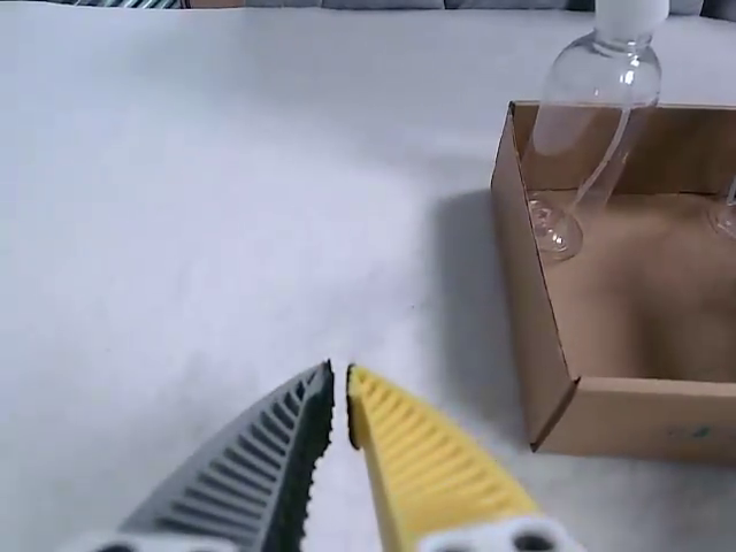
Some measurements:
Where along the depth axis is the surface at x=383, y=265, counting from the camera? Approximately 26.1 centimetres.
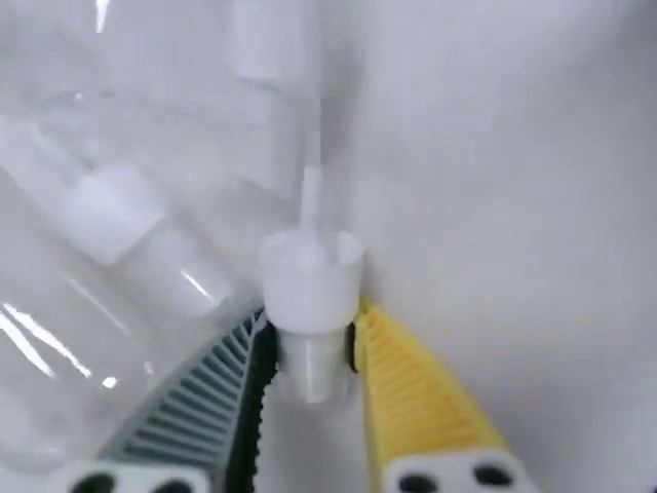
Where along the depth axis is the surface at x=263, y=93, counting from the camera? Approximately 12.4 centimetres.
